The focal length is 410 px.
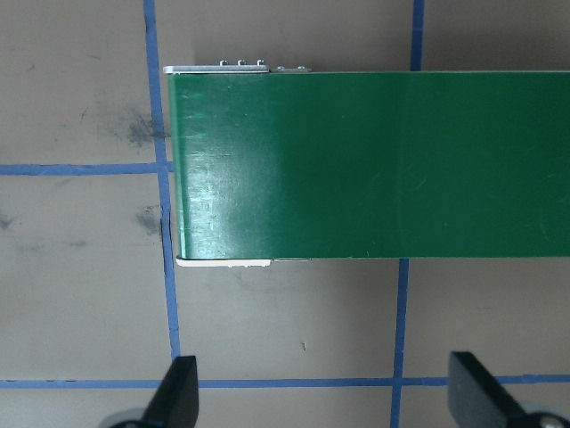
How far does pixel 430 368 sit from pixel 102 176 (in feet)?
1.30

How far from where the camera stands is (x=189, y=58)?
38.0cm

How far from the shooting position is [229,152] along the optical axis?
333 mm

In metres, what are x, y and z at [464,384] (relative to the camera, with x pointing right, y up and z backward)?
(0.056, -0.055, -0.132)

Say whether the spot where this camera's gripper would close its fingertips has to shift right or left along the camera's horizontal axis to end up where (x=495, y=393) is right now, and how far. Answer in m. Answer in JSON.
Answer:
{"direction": "right", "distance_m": 0.047}

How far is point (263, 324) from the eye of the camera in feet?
1.44

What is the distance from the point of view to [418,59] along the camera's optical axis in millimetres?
381

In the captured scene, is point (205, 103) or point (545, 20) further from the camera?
point (545, 20)

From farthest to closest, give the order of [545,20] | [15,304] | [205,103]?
[15,304] → [545,20] → [205,103]

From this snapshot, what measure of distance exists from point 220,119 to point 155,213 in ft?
0.45

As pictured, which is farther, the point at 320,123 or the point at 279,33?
the point at 279,33

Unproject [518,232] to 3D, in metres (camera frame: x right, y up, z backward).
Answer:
(0.196, -0.016, -0.351)

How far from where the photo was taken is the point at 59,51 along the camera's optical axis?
378 mm

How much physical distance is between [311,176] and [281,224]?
0.152 ft

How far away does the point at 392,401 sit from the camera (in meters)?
0.46

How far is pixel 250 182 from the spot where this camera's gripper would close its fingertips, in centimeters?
20.2

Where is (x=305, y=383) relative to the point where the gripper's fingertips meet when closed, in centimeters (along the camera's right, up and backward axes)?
(0.6, -13.0, -29.4)

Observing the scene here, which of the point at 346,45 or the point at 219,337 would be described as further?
the point at 219,337

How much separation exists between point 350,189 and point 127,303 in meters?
0.27

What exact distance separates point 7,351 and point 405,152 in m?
0.46

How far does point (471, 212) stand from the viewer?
347 millimetres

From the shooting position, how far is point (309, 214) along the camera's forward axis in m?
0.34

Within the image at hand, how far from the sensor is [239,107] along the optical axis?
12.81 inches

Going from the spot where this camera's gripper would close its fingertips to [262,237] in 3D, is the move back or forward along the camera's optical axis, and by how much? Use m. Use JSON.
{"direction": "forward", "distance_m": 0.186}

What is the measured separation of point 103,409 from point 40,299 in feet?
0.47

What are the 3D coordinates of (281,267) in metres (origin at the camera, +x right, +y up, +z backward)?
(-0.007, -0.056, -0.424)

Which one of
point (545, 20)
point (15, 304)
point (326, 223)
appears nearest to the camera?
point (326, 223)
